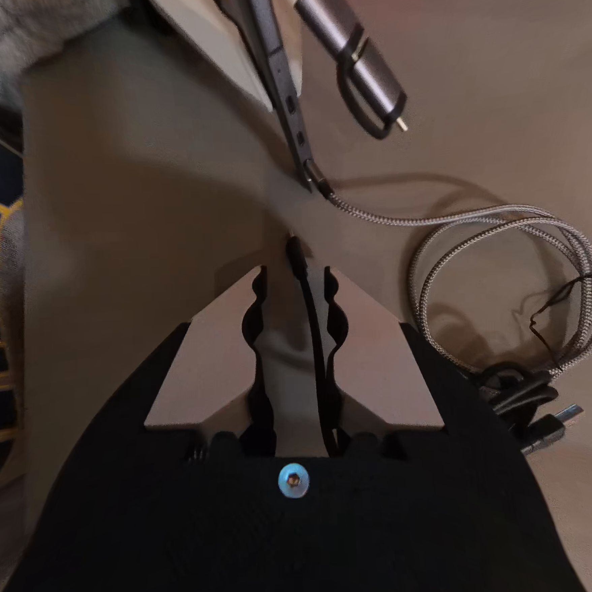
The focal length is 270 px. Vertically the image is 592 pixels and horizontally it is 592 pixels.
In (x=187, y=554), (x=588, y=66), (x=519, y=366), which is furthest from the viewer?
(x=588, y=66)

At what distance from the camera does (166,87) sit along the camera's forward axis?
0.180 meters

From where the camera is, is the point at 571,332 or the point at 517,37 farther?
the point at 517,37

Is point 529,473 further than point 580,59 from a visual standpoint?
No

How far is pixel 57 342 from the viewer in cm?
15.1

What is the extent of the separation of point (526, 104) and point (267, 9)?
21.3 cm

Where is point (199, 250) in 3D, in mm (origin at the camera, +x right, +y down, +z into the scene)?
(-59, -28, 165)

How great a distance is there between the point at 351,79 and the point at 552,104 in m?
0.206

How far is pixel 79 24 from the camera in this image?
0.572ft

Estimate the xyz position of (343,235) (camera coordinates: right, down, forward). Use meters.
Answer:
(0.030, -0.039, 0.171)

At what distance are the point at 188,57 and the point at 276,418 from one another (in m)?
0.244

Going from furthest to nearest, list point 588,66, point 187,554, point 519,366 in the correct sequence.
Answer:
point 588,66, point 519,366, point 187,554

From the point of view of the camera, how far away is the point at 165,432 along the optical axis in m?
0.063

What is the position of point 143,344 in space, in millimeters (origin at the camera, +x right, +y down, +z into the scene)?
(-87, 27, 154)

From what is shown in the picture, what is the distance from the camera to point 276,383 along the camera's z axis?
6.10 inches

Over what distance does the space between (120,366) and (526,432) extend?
0.692ft

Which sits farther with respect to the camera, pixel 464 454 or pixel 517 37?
pixel 517 37

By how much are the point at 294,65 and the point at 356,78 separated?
0.037 metres

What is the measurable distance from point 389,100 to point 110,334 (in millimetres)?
176

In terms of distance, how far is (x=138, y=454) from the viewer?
5.9 cm

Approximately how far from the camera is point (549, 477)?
0.504 ft

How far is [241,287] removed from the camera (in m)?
0.114

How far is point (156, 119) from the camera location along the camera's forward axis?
0.176m
